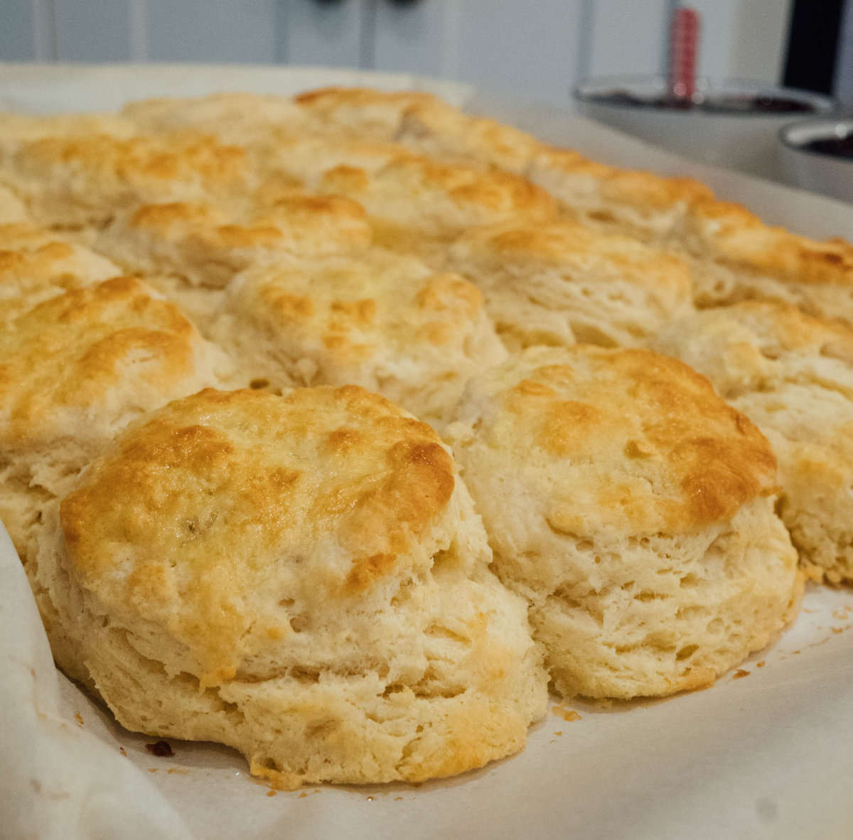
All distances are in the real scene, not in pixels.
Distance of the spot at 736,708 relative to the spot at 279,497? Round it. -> Around 0.07 metres
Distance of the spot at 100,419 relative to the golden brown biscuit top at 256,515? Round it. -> Around 0.04 metres
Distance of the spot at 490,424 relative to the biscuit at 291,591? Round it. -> Around 0.05 metres
